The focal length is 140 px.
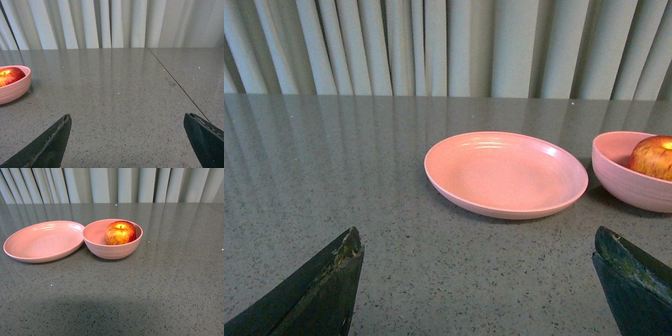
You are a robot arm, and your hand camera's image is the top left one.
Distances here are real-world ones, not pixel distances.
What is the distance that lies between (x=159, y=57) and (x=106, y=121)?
1.372 feet

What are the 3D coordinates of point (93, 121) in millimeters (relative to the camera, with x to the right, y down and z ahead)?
(-35, 69, 265)

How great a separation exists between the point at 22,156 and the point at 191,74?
0.485m

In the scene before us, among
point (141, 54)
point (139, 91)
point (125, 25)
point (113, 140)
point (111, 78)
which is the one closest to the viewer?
point (113, 140)

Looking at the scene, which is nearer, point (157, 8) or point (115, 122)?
point (115, 122)

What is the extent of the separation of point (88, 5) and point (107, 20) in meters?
0.099

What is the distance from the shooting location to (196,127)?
0.086 meters

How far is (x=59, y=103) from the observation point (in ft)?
1.032

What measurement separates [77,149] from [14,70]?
26.2cm

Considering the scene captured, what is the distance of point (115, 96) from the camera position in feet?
1.101

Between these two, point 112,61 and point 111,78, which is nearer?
point 111,78

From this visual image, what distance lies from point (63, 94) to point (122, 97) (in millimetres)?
145

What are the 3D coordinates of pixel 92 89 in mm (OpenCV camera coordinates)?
(-52, 10, 366)

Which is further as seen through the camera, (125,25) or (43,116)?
(125,25)

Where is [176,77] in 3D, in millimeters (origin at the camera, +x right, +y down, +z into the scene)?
(196, -25, 423)

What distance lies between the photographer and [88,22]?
644mm

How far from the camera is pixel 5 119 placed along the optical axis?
271 mm

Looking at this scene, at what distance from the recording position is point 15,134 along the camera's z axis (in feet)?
0.790

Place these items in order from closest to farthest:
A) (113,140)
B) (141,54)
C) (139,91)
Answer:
(113,140)
(139,91)
(141,54)

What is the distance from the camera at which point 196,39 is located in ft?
2.369

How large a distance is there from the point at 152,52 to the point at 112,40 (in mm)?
205

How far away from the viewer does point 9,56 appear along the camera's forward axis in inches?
24.52

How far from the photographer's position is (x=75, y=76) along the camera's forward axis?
1.417ft
